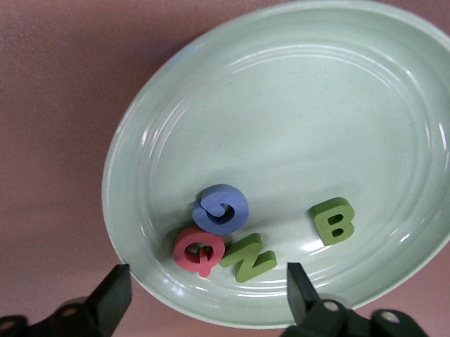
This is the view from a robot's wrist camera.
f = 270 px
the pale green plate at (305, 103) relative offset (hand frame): right: 2.0 inches, up: 3.8 inches, back: 0.6 inches
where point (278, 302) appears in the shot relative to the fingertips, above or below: below
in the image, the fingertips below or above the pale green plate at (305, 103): below
